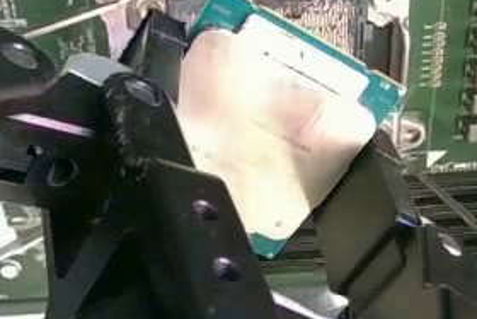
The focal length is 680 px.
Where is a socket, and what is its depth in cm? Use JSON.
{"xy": [327, 9], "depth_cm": 20.2}
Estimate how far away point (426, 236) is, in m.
0.124
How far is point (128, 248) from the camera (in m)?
0.092
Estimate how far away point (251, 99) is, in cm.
13.9
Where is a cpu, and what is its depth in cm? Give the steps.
Position in the image: (280, 135)
Edge pixels: (180, 83), (339, 175)
Size in the image = √((339 - 180)² + (175 - 83)²) = 184 px
Real size ≈ 4.1 cm
Depth = focal length × real size / size in the image = 680 × 4.1 / 184 = 15.2 cm
